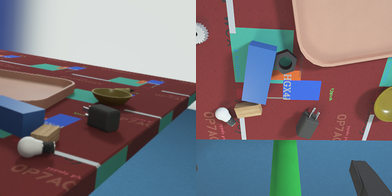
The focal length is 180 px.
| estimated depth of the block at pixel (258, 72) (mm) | 260 |
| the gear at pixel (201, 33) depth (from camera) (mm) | 247 |
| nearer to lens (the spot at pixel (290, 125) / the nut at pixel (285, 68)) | nut at pixel (285, 68) |
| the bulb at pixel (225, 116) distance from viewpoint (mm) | 309 |
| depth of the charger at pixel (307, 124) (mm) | 312 |
